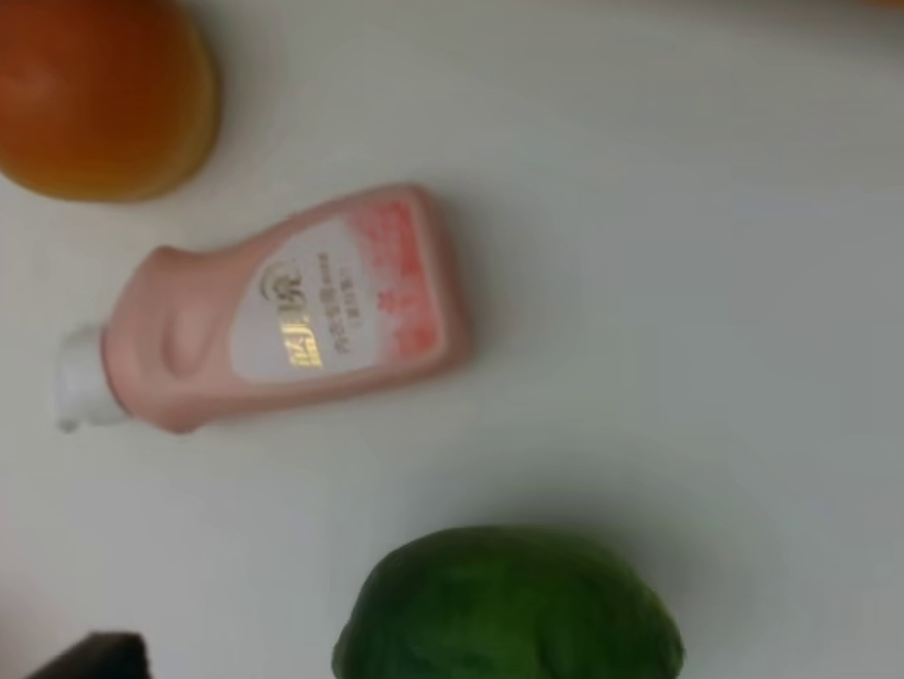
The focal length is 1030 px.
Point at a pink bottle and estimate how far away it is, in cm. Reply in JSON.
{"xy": [285, 314], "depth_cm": 27.8}
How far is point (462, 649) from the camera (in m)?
0.242
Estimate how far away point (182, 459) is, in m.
0.308
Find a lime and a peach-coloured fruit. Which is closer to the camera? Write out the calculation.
Lime: pixel (506, 647), depth ≈ 24.2 cm
Peach-coloured fruit: pixel (92, 85), depth ≈ 26.8 cm
Compare the depths: 24.2 < 26.8
Answer: lime
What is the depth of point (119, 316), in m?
0.287
